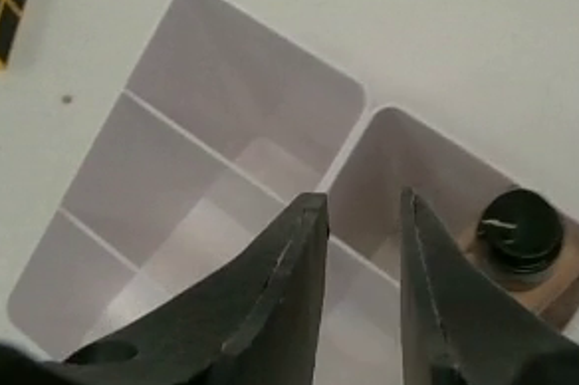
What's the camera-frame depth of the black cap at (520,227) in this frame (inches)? 7.7 in
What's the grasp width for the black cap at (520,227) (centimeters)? 2.1 cm
